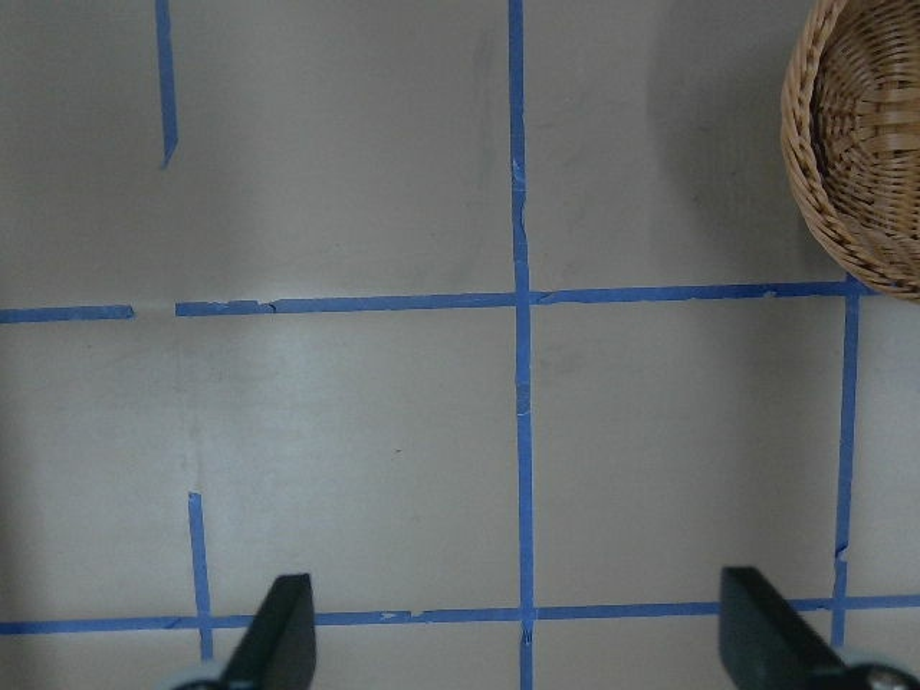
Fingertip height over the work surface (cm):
32
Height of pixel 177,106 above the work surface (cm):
0
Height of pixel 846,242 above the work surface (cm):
7
